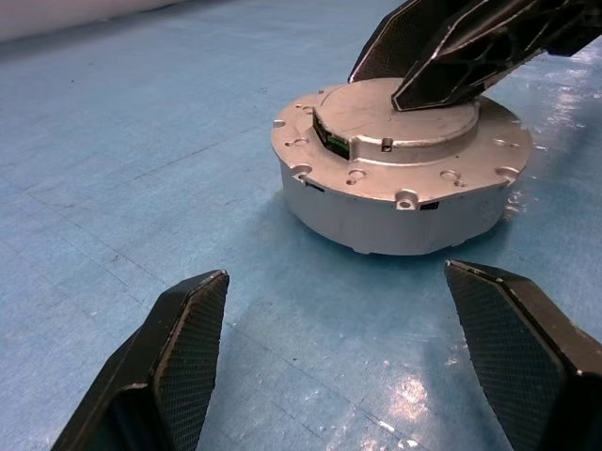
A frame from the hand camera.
[request] For this image, determine the depth of the point at column 544, row 164. Give it in cm.
[reply] Approximately 18 centimeters.
[request] I'd like to know how much farther the point at column 198, row 93 is than the point at column 435, row 183 from where the camera is. Give it in cm.
[reply] Approximately 17 centimeters.
[request] At what distance from the camera does the motor housing near column 401, row 202 appear? Give it in cm.
[reply] Approximately 11 centimeters.
[request] Can you see whether the point at column 255, row 125 or the point at column 485, row 160 is farther from the camera?
[reply] The point at column 255, row 125.
[request] What's the range from the camera to the point at column 367, row 139? Give it in cm.
[reply] Approximately 12 centimeters.
[request] the point at column 384, row 265 further than 30 centimeters from cam
(yes/no)
[reply] No.
[request] What's the 3D distance the point at column 384, row 265 to the point at column 435, row 183? Give it in cm.
[reply] Approximately 4 centimeters.
[request] Length of the straight line joining the motor housing near column 401, row 202 and the point at column 255, row 125? Give it in cm.
[reply] Approximately 15 centimeters.
